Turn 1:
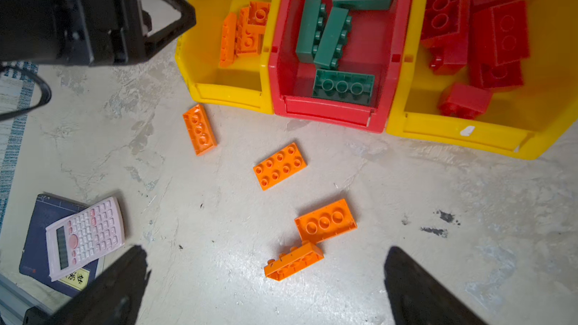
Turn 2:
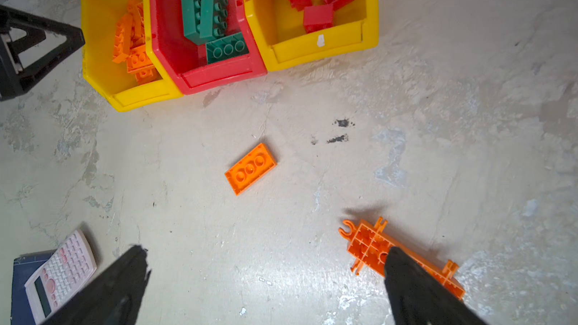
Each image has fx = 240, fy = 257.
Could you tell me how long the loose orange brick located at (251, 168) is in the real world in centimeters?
6.5 cm

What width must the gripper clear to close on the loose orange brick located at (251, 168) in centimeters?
3.2 cm

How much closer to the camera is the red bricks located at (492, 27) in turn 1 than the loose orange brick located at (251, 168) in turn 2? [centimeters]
9.8 cm

